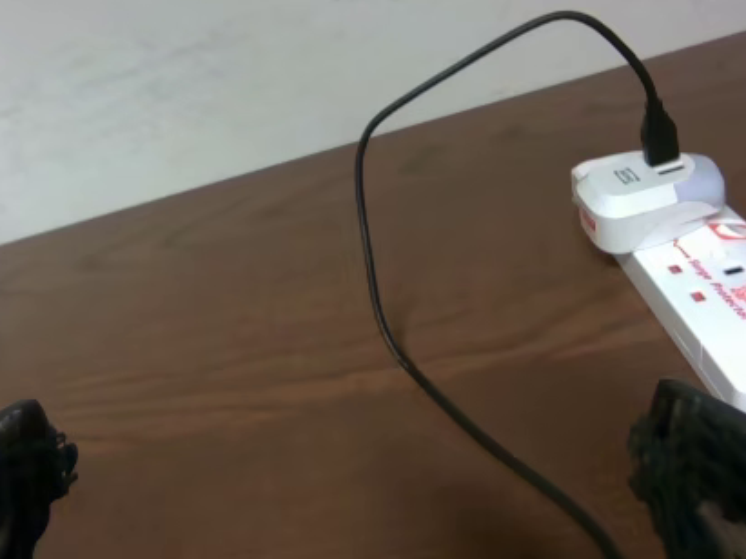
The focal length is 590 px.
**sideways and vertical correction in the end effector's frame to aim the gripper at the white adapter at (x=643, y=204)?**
15.7 centimeters to the right and 4.2 centimeters down

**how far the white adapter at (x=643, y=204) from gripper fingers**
~26.5 centimeters

